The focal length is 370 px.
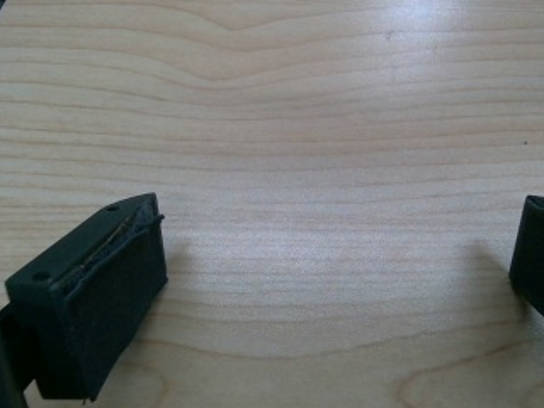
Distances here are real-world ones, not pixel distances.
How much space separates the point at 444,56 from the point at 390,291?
8.8cm

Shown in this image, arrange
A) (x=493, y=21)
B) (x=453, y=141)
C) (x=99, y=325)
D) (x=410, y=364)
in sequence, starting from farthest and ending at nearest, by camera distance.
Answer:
(x=493, y=21), (x=453, y=141), (x=410, y=364), (x=99, y=325)

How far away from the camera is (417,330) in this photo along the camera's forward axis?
0.298 feet

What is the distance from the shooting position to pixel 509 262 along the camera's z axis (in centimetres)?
9.6

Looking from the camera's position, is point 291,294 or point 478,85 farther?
point 478,85

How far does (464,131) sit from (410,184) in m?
0.027

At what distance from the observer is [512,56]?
0.125 meters

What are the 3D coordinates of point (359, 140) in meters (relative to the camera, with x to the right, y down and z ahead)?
(0.028, -0.020, 0.115)

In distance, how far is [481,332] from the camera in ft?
0.293

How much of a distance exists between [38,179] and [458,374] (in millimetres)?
131

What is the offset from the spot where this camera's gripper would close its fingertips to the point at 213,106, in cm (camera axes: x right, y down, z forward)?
(-3.7, -4.0, 1.3)

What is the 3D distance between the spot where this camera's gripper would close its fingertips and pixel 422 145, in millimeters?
39

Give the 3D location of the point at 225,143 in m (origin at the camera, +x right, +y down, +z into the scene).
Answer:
(-0.015, -0.019, 0.119)

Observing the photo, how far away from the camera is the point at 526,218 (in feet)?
0.250

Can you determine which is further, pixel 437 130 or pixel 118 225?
pixel 437 130

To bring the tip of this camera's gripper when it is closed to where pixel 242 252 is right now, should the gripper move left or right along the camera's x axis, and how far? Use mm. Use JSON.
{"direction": "left", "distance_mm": 26}

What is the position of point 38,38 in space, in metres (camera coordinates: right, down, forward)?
(-0.087, -0.062, 0.144)

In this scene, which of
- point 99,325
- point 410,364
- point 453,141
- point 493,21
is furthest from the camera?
point 493,21

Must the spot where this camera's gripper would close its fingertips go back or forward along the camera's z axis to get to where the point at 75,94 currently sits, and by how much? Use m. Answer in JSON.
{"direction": "forward", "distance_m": 0.019}

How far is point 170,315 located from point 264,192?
0.139 feet

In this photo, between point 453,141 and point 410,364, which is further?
point 453,141

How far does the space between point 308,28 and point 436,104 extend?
0.182ft

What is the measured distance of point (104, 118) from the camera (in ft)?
0.415

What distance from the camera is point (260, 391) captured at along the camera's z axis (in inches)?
3.48

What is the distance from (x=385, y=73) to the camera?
12.6 cm

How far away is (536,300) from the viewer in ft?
0.249

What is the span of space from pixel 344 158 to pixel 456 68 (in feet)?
0.181
